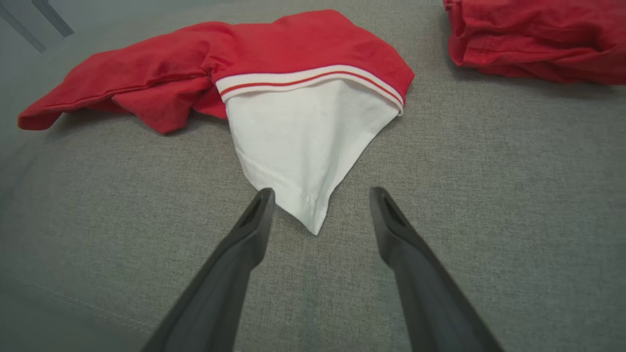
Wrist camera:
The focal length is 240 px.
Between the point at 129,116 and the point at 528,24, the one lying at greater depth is the point at 129,116.
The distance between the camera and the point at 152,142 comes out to 9 inches.
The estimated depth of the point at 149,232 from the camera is 7 inches.
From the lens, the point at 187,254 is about 7 inches away.
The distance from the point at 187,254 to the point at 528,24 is 12 inches.
